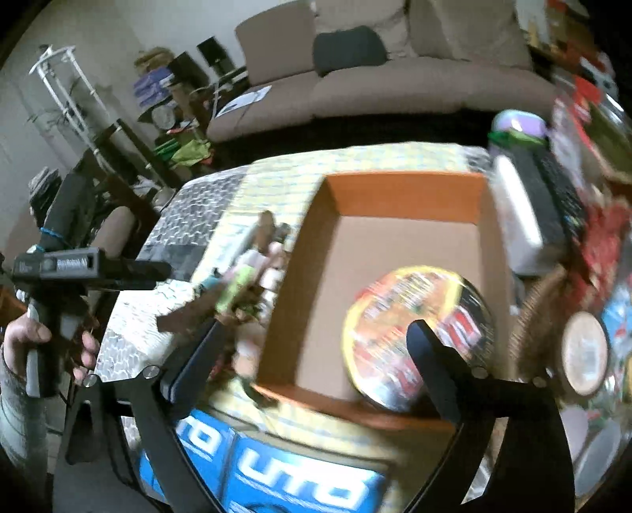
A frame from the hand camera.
The range from the camera to the point at (x=291, y=73) is 1.191 m.
The estimated depth of the point at (x=511, y=251) from the camera is 0.252 m.
The direct distance between the point at (x=511, y=251) and the point at (x=291, y=73) works out to 1.512 m.
